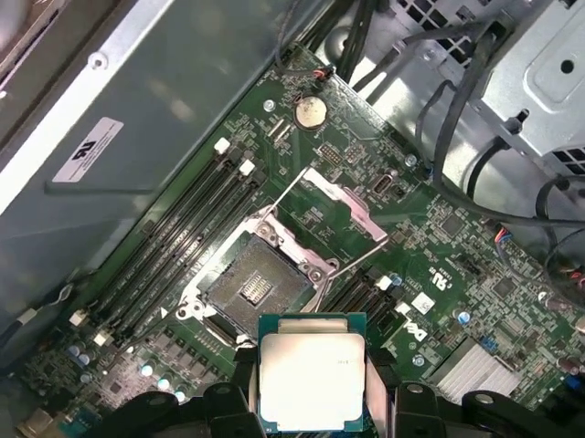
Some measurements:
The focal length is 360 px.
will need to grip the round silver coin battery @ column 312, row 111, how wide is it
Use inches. It measures about 0.8 inches.
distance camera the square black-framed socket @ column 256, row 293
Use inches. Depth: 9.9 inches.
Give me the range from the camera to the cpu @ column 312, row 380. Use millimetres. 144 millimetres, roughly.
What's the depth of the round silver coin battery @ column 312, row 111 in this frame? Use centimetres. It's 23.5 centimetres away.
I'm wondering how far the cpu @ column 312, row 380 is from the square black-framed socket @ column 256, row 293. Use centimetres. It's about 11.3 centimetres.
